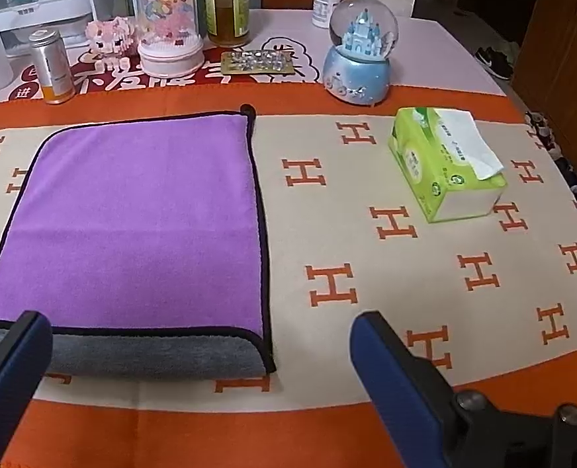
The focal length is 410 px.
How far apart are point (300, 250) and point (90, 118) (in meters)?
0.349

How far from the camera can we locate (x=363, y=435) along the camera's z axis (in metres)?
0.312

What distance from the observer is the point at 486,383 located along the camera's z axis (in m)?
0.347

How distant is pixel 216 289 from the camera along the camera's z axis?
1.223 ft

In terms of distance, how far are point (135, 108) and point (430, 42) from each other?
23.82 inches

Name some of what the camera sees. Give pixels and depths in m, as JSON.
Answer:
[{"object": "tabletop", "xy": [496, 342], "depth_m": 0.373}]

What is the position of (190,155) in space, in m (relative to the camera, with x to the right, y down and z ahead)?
(-0.116, -0.095, 0.468)

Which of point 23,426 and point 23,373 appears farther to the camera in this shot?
point 23,426

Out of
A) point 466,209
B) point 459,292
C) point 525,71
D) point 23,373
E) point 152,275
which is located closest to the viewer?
point 23,373

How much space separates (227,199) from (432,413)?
1.232 ft

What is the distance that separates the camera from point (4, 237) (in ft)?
1.221

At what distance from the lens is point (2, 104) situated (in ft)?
1.681

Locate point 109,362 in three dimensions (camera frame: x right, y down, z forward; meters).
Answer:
(-0.144, 0.111, 0.302)

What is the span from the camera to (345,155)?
0.505m

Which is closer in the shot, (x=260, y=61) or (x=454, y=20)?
(x=260, y=61)

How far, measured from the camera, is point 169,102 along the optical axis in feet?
1.762

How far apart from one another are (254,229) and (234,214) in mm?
28

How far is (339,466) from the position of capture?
294 millimetres
